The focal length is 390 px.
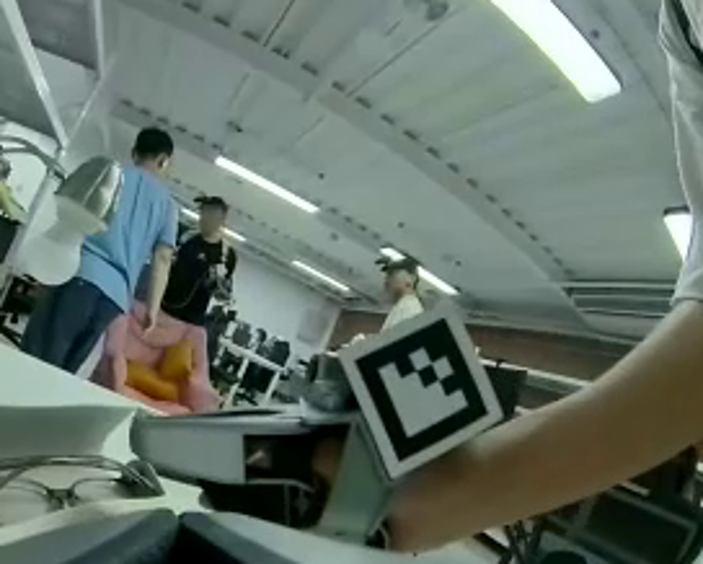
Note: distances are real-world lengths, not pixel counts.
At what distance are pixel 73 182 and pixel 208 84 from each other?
11.247 feet

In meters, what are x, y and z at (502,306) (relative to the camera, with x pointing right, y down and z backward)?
(1.915, 0.287, -5.220)

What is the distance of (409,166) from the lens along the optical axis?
325.4 cm

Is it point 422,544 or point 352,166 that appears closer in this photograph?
point 422,544

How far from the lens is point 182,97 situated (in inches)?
133.22

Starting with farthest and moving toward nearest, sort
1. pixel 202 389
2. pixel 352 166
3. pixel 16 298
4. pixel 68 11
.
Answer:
1. pixel 352 166
2. pixel 16 298
3. pixel 202 389
4. pixel 68 11

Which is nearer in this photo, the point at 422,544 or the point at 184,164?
the point at 422,544

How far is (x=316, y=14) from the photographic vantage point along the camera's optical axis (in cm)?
222.5

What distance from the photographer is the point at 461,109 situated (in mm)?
2733

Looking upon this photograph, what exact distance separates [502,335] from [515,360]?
393mm

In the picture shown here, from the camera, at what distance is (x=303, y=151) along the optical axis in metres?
3.804

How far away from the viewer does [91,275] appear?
114.9 centimetres

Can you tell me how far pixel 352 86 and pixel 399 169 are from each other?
99.2 cm

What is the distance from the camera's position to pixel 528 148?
2864mm

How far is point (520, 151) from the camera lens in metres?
2.926

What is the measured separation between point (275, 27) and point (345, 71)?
56.2cm

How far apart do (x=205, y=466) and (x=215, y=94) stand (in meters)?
3.724

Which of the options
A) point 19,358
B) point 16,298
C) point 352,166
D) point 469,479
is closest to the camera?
point 469,479

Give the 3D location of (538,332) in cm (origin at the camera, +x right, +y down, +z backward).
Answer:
(230.5, 57.1, -498.8)

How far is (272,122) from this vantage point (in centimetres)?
345.9

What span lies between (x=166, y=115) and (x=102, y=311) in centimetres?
337.7

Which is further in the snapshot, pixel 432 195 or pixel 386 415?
pixel 432 195

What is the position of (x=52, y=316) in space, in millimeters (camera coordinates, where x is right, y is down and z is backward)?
(-1014, 113, -1075)
